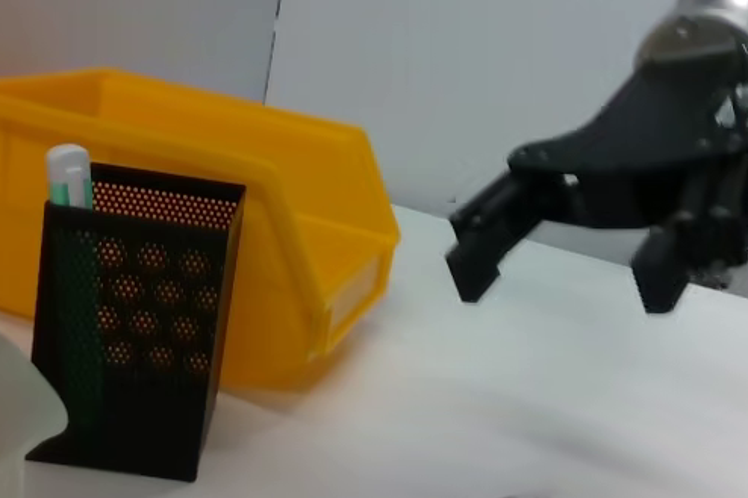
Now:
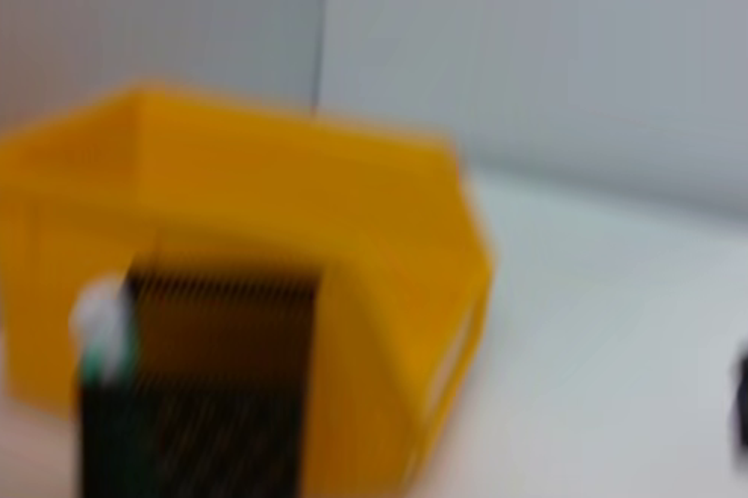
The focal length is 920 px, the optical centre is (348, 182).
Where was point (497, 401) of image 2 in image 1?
[398, 348]
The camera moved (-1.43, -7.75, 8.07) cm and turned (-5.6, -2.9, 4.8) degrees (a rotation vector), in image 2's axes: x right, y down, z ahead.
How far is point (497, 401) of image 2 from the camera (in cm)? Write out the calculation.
Match in image 1: (398, 348)
Lens distortion: small
With the camera's turn undone = (398, 348) rotated by (5.6, 2.9, -4.8) degrees = (454, 250)
Shift in y = 250 - 401 = -151 px
Pixels from centre = 250 - 182 = 68 px
Depth = (focal length * move down - pixels from centre * move ahead) / shift = (920 * (-7.75) - 68 * 8.07) / (-151) = (-7130 - 548.76) / (-151) = -7678.76 / (-151) = 50.9 cm
